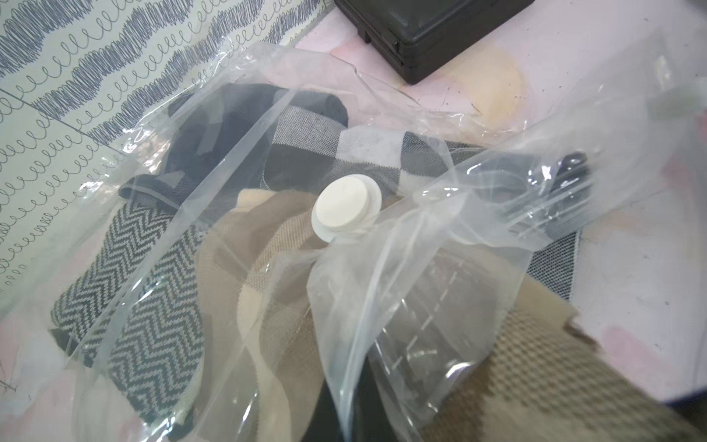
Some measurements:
Quick one: depth of point column 608, row 303?

about 198 millimeters

how far away is point column 64, row 84 from the camera in this shot

about 306 millimeters

What's the camera's distance to point column 101, row 145?

about 366 millimeters

